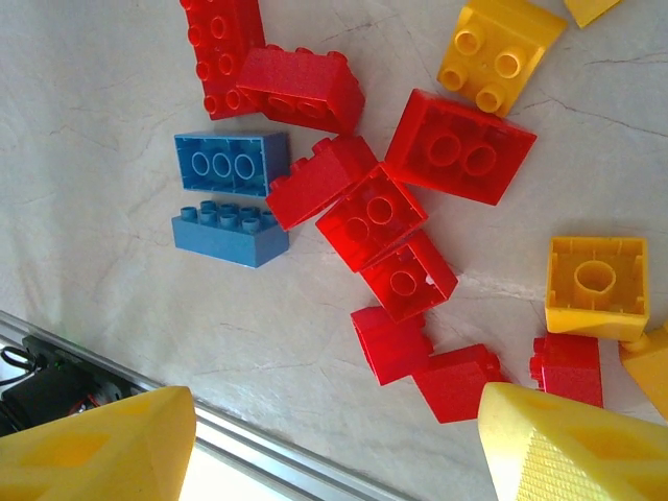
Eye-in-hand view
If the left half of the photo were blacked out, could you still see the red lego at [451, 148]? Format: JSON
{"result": "yes"}
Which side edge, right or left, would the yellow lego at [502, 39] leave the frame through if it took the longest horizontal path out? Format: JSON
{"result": "left"}
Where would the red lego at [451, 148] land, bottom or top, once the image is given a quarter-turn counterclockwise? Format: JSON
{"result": "top"}
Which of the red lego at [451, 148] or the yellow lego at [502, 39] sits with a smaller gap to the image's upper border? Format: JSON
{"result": "the yellow lego"}
